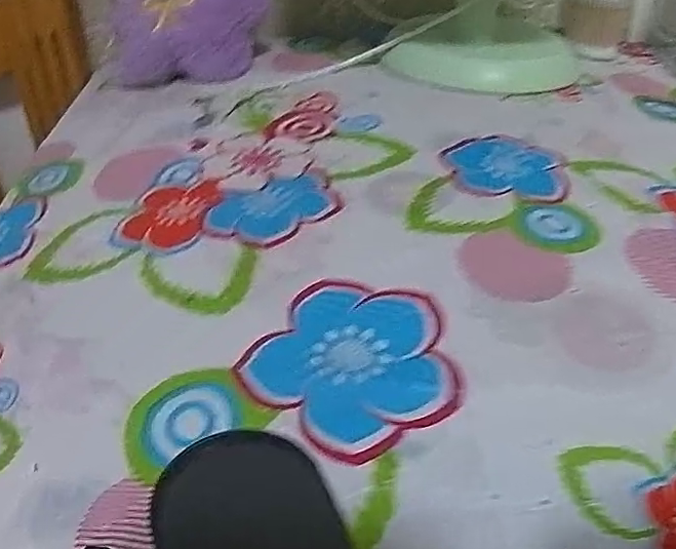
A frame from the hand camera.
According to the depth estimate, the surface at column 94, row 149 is 16.3 inches from the camera.
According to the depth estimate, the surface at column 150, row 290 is 11.2 inches from the camera.
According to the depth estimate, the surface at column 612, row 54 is 21.3 inches from the camera.
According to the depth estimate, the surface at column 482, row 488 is 7.5 inches from the camera.
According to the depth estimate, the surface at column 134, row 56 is 19.2 inches from the camera.
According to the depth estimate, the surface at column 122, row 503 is 7.6 inches from the camera.
